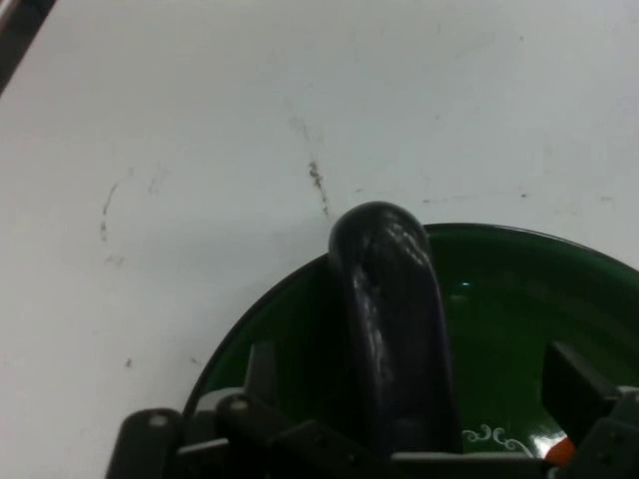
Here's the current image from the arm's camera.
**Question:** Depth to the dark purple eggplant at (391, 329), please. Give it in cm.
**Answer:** 21.5

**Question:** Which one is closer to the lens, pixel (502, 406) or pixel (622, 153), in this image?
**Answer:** pixel (502, 406)

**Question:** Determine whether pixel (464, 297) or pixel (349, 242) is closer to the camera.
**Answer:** pixel (349, 242)

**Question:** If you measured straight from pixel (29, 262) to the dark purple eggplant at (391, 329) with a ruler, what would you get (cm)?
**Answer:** 19.9

